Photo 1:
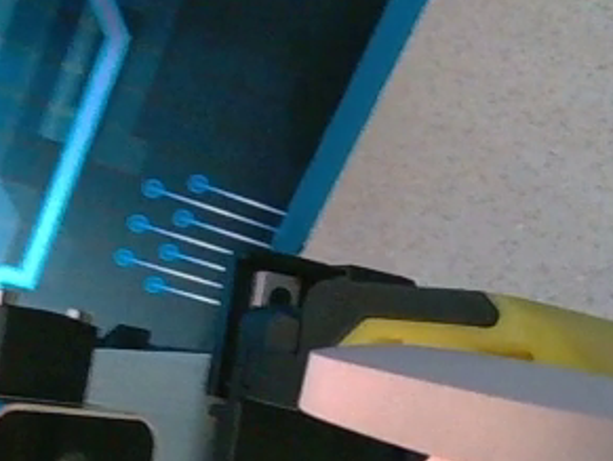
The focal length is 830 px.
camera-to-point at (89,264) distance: 30.0 inches
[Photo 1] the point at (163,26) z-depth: 27.8 inches
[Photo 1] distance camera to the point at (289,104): 30.6 inches
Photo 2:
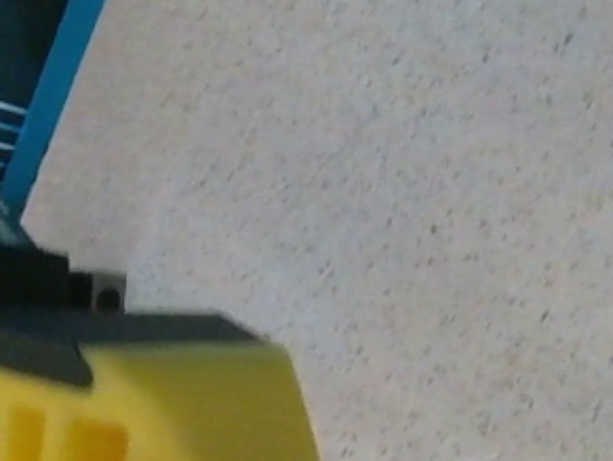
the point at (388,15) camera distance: 18.2 inches
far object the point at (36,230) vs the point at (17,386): the point at (36,230)
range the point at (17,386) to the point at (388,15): 15.3 inches
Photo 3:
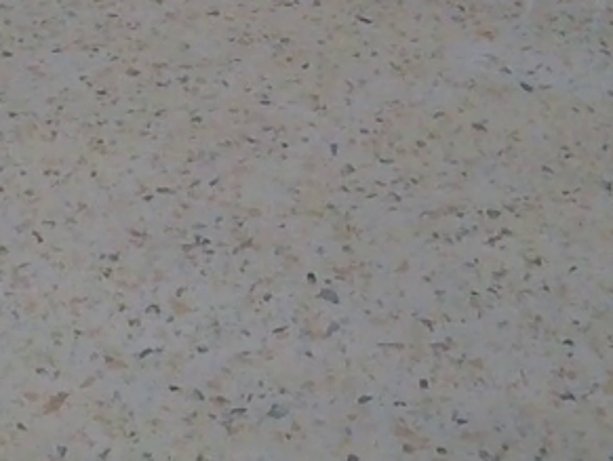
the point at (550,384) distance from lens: 7.7 inches
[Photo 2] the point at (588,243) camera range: 14.4 inches
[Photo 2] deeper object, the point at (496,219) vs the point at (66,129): the point at (66,129)
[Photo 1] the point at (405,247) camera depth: 24.7 inches
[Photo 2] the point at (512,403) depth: 14.7 inches
